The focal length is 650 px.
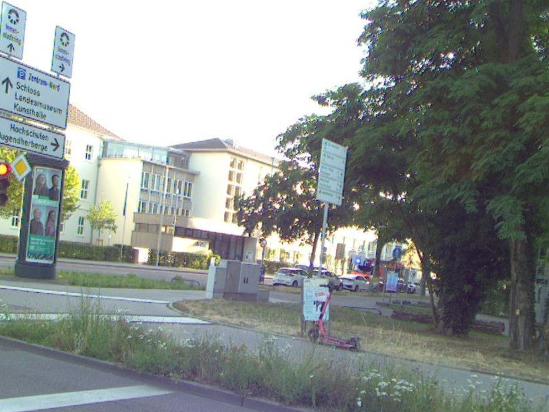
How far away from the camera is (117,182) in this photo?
74.3 metres

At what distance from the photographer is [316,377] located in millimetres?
8060

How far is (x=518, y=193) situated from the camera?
14911mm

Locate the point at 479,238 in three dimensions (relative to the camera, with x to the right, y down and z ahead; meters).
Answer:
(6.02, 0.97, 19.92)

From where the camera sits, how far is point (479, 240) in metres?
19.9

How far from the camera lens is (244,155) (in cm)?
7998

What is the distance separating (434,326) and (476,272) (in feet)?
13.7

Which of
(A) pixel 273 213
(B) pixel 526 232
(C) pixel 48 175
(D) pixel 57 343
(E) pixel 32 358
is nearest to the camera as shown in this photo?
(E) pixel 32 358

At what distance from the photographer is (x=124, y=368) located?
8.80 meters

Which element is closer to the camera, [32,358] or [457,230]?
[32,358]

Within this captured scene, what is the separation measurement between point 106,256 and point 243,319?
130 feet

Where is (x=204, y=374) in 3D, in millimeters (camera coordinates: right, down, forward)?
(-940, 2158, 8488)

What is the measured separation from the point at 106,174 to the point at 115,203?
3.71 m

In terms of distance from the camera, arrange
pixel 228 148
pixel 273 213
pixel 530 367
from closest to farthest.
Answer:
pixel 530 367, pixel 273 213, pixel 228 148

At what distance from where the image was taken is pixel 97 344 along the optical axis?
9.49 m

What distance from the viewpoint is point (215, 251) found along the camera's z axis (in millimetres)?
74820

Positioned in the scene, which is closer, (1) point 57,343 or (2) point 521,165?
(1) point 57,343

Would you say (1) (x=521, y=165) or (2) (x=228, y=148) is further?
(2) (x=228, y=148)

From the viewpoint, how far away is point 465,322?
20899 mm

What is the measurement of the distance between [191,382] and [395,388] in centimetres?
265

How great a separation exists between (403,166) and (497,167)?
6.45 metres

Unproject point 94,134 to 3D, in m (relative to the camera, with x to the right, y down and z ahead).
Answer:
(-20.75, -7.89, 74.74)

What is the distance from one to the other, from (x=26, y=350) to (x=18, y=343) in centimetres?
23
